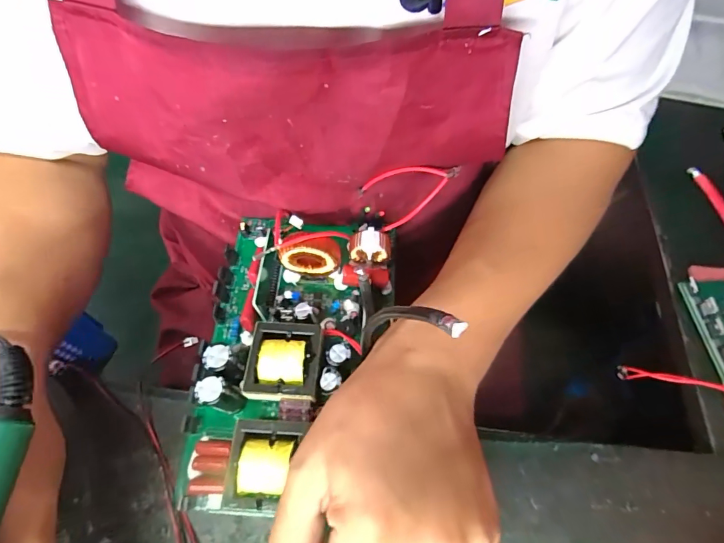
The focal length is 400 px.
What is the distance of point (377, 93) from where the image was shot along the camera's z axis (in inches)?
7.96

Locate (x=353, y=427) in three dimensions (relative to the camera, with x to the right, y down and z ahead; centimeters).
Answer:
(-0.4, 6.9, 17.9)

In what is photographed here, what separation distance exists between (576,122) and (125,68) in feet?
0.904

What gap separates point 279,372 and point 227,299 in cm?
8.5

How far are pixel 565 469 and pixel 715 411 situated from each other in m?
0.111

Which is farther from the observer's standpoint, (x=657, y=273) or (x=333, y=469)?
(x=657, y=273)

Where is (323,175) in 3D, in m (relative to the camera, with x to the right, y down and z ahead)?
(-0.027, -0.067, 0.277)

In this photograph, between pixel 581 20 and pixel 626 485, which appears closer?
pixel 581 20

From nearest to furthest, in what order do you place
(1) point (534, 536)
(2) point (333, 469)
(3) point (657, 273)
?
(2) point (333, 469) < (1) point (534, 536) < (3) point (657, 273)

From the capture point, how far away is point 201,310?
0.445m

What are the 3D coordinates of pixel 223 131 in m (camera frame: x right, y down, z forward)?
(-0.076, -0.076, 0.218)

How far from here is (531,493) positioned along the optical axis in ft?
0.780

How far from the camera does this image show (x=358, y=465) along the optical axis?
0.538 feet

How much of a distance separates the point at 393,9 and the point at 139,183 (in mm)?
240

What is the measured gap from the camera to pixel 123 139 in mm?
243

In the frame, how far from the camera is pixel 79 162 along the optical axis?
1.137 ft

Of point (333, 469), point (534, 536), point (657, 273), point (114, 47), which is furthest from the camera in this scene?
point (657, 273)

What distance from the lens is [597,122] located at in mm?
271

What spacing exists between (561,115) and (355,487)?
0.257 meters

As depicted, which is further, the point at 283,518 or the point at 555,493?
the point at 555,493

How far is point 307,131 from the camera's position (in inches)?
9.11

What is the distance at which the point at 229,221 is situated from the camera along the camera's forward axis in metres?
0.333

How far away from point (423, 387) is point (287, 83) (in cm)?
15.9
